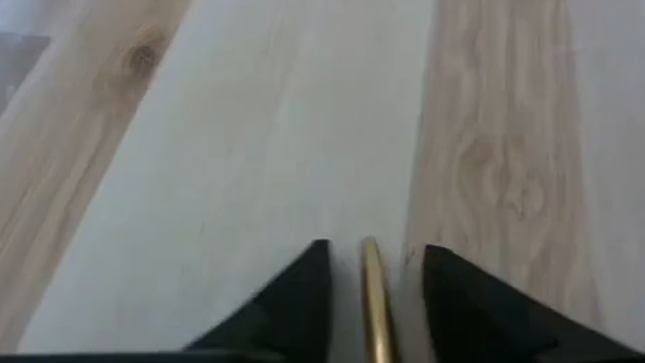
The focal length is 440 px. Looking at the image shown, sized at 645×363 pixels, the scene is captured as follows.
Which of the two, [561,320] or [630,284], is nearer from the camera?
[561,320]

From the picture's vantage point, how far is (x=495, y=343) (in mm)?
66

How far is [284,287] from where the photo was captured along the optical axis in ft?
0.26

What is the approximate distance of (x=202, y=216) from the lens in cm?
10.7

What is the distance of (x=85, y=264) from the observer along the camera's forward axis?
0.10 meters

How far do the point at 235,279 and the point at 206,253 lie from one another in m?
0.01

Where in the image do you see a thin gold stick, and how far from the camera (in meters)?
(374, 333), 0.085 meters

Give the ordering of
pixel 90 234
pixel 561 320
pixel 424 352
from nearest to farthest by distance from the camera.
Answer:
1. pixel 561 320
2. pixel 424 352
3. pixel 90 234

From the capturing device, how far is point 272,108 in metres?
0.12

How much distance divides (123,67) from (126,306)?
6.8 centimetres

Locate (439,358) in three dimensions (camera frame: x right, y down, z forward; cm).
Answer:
(2.5, 3.7, 9.1)

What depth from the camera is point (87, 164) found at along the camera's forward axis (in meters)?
0.12

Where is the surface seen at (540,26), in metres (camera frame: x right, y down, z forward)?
(0.063, -0.044, 0.125)

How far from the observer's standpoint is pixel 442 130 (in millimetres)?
111

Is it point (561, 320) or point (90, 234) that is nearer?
point (561, 320)

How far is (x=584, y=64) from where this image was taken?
4.63 inches

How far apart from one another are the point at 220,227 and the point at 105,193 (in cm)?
3.4

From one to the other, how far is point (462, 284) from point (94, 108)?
10.5 cm
